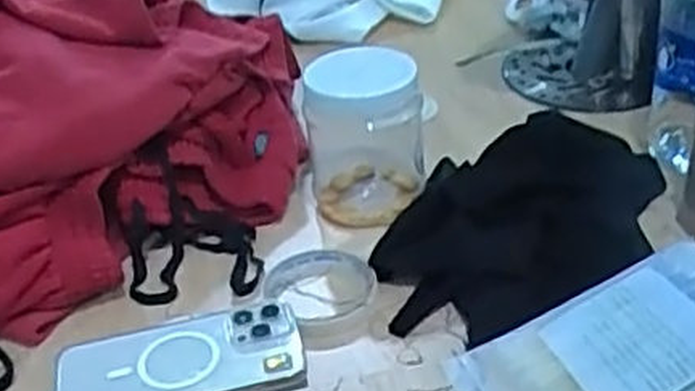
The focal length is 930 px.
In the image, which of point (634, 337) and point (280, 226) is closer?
point (634, 337)

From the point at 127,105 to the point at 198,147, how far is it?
0.08 meters

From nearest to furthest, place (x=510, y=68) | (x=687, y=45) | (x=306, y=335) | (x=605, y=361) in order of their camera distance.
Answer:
(x=605, y=361) < (x=306, y=335) < (x=687, y=45) < (x=510, y=68)

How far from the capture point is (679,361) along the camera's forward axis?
1.656ft

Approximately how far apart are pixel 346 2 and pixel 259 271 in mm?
491

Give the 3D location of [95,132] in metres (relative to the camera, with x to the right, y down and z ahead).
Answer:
(-0.192, -0.048, 0.717)

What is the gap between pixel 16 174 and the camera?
693 millimetres

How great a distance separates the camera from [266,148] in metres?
0.80

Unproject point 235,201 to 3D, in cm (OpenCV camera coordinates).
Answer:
(-9.3, 0.5, 77.4)

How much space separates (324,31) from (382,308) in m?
0.49

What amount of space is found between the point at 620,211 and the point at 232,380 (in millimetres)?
329

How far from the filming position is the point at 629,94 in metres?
0.90

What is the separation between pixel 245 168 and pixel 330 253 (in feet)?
0.39

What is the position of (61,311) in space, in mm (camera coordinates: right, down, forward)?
(-210, 85, 692)

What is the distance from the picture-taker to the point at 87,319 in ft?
2.29

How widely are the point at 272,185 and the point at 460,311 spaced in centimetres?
20.0

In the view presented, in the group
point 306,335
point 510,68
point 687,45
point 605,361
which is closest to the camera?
point 605,361

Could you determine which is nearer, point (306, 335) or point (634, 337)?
point (634, 337)

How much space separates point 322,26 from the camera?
3.557 feet

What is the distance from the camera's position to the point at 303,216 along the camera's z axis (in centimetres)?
79.4

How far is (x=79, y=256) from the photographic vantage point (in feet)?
2.30

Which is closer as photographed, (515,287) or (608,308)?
(608,308)

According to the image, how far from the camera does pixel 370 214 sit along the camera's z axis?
77.9 cm
